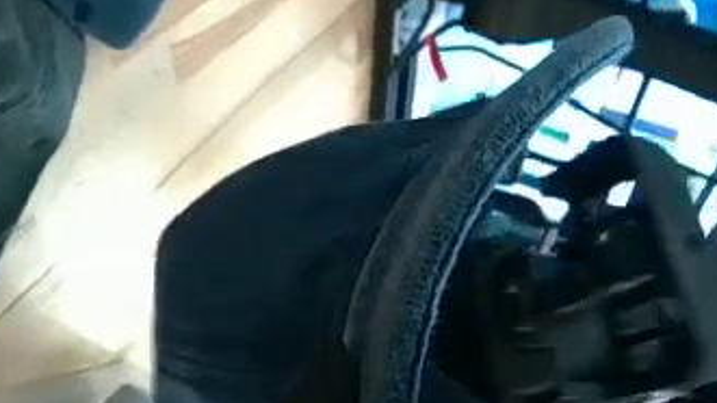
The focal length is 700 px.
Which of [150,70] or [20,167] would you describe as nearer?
[20,167]

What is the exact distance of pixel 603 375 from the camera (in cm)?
17.1

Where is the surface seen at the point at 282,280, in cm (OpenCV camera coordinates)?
(-1.4, 1.4, 12.5)

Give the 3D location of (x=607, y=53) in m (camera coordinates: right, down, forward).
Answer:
(0.036, -0.022, 0.108)

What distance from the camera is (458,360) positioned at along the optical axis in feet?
0.601

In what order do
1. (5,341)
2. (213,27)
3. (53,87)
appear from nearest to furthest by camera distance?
(53,87) < (5,341) < (213,27)

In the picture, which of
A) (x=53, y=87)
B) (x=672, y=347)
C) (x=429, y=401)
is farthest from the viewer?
(x=53, y=87)

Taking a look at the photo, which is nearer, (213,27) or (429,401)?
(429,401)

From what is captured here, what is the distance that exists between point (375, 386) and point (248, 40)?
463 millimetres

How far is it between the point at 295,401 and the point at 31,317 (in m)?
0.377

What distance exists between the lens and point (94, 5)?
1.043 ft

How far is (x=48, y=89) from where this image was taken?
12.08 inches

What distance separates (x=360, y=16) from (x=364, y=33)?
24 millimetres

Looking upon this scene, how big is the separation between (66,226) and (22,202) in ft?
0.216

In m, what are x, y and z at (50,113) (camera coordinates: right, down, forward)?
(-0.143, -0.041, 0.321)

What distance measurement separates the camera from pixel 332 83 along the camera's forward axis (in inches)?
26.53

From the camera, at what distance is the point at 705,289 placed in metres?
0.151

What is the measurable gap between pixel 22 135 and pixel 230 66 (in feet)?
0.675

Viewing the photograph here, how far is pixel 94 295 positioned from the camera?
45.3 cm

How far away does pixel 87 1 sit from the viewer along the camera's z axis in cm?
31.5

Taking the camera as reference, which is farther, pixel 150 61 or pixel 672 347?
pixel 150 61

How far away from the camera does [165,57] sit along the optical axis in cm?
43.8

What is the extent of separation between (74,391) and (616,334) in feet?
1.349
